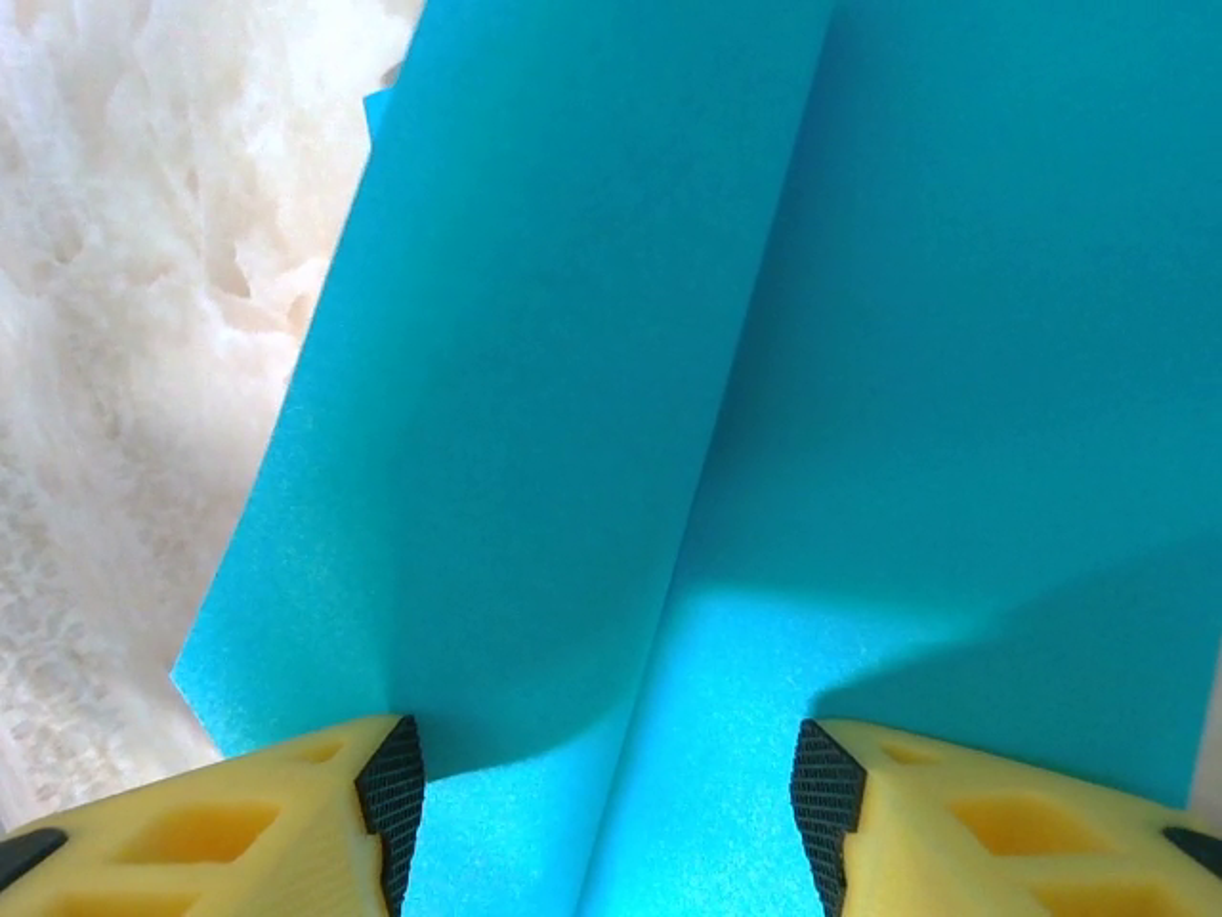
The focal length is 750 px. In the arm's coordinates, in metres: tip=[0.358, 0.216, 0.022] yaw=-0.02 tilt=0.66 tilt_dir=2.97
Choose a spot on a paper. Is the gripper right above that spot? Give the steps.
Paper: pixel (573, 383)
Going straight down, the gripper lands at: (665, 705)
Gap right in the picture ≈ -0.013 m
Gap up in the picture ≈ 0.044 m
Picture right, in the arm's axes = (cos(yaw), sin(yaw)) = (cos(-0.02), sin(-0.02)) = (1.000, -0.020)
Picture up, in the arm's axes = (-sin(yaw), cos(yaw)) = (0.020, 1.000)
Move = gap right × picture right + gap up × picture up = -0.013 × (1.000, -0.020) + 0.044 × (0.020, 1.000) = (-0.012, 0.044) m
New position = tip + move = (0.358, 0.216) + (-0.012, 0.044) = (0.346, 0.260) m
Distance to move = √((-0.012)² + 0.044²) = 0.046 m
Lined up (within 0.02 m)? 0.046 ≥ 0.02, so no
